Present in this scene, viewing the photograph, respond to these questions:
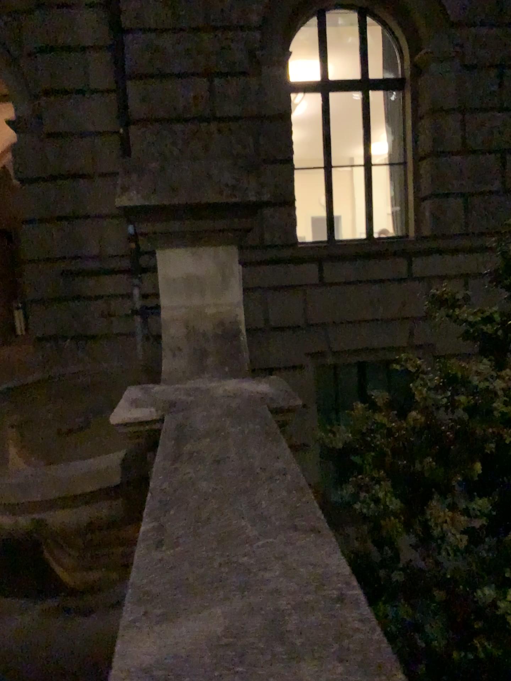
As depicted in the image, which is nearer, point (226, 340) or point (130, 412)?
point (130, 412)

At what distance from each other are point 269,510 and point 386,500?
3.40 ft

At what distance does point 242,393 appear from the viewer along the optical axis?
6.50 ft

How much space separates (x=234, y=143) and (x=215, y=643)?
2.71 meters

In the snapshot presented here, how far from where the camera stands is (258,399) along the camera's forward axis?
1.91 m

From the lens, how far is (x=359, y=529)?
101 inches

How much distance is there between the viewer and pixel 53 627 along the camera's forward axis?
247 centimetres

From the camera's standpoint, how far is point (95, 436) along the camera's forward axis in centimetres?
239

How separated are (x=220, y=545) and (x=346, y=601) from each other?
24 centimetres

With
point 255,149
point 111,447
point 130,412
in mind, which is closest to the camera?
point 130,412

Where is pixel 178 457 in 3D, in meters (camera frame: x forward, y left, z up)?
(1.42, 0.19, -0.31)

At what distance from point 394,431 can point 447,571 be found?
503 mm

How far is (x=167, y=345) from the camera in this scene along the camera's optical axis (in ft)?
8.89

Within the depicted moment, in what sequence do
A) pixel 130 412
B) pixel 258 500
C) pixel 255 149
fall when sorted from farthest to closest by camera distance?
pixel 255 149 → pixel 130 412 → pixel 258 500

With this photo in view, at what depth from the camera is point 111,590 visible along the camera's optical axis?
8.91ft

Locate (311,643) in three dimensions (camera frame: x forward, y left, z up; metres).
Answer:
(0.69, -0.07, -0.37)

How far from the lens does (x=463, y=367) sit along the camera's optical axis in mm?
1982

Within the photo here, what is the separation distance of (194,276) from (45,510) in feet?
4.12

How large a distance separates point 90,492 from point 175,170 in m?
1.59

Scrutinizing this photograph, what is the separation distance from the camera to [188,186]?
2762 mm

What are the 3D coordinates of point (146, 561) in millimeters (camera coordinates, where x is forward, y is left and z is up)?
(938, 178, -377)

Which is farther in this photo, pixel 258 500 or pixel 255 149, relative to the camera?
pixel 255 149
